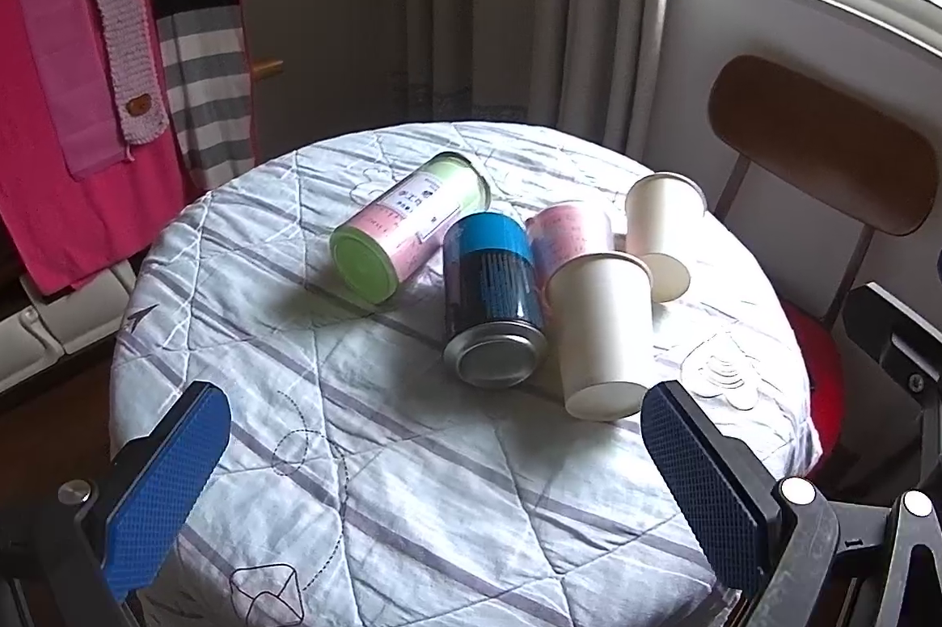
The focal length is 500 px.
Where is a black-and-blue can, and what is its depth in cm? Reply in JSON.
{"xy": [494, 335], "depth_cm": 27.6}
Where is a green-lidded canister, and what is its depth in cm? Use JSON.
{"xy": [391, 237], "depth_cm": 33.7}
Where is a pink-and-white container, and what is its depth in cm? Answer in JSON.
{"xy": [571, 229], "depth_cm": 34.2}
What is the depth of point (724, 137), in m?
0.747
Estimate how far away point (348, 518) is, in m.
0.233
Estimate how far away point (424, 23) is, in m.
1.255
